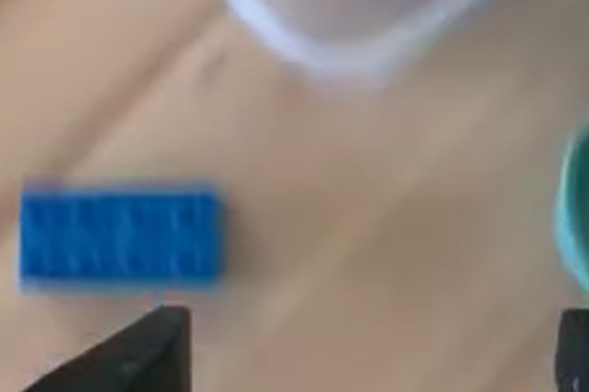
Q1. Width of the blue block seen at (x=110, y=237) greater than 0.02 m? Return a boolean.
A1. true

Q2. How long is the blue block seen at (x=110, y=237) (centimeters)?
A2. 6.5 cm

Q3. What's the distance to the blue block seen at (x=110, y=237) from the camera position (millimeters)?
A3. 271 mm

